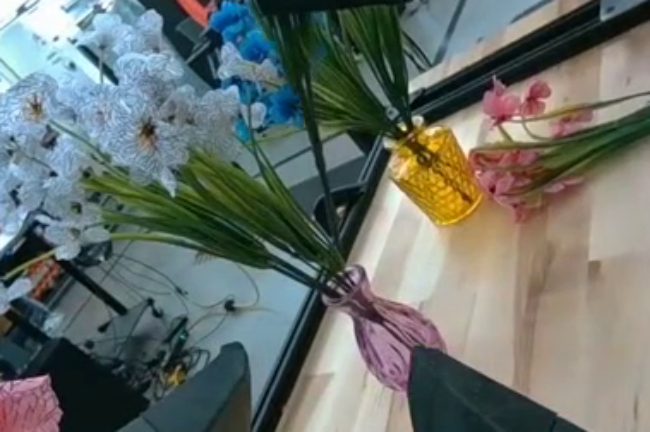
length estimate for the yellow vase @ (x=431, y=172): 9.7cm
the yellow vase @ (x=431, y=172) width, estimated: 6.3cm
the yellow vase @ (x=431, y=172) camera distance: 52.7cm
